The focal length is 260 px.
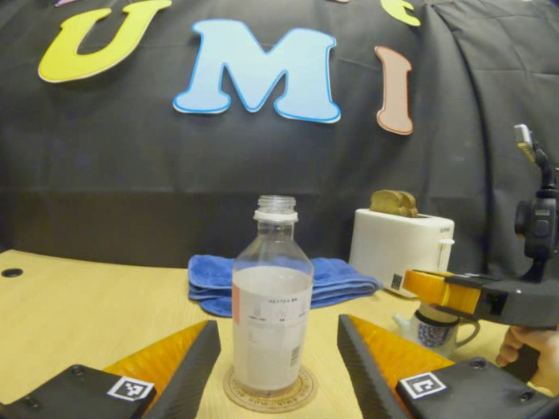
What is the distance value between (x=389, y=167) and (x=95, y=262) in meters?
0.82

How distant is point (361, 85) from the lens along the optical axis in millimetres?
608

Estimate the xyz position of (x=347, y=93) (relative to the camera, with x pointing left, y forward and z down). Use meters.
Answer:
(-0.183, 0.601, -0.351)

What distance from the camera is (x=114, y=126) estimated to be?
0.48m

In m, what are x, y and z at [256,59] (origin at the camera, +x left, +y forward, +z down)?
(0.055, 0.537, -0.425)

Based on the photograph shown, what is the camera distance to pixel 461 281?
0.635ft

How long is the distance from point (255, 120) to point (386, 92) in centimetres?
40.0

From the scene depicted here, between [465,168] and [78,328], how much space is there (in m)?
1.13

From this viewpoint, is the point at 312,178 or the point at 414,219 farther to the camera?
the point at 312,178

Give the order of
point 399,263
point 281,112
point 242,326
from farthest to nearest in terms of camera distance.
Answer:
1. point 281,112
2. point 399,263
3. point 242,326

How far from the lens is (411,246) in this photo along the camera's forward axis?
41.8 cm

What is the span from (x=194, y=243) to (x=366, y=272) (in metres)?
0.39

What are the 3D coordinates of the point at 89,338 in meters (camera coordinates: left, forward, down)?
(0.247, 0.224, 0.192)

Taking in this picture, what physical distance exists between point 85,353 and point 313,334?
30.3 cm

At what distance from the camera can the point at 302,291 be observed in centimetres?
17.1

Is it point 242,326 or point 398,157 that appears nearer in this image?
point 242,326

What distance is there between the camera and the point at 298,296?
169 mm

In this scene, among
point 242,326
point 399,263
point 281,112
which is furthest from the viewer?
point 281,112

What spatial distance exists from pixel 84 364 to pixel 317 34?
919 millimetres

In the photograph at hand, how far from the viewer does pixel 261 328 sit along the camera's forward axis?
0.546 feet

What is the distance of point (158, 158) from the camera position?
51.5 cm

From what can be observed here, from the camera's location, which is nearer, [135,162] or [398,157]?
[135,162]

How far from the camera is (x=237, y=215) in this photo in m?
0.57
